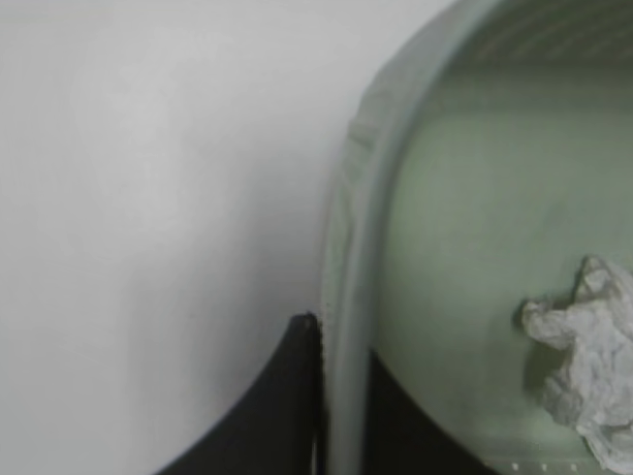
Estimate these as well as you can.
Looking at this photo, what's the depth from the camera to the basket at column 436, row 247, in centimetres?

18.2 centimetres.

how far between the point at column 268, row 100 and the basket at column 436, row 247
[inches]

3.6 inches or so.

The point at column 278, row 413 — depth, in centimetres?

Depth: 7.9 centimetres.

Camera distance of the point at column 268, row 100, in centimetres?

Roughly 20.9 centimetres from the viewpoint.

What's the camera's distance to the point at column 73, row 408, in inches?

Estimated at 8.5 inches.

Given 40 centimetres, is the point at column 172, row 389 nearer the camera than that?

Yep

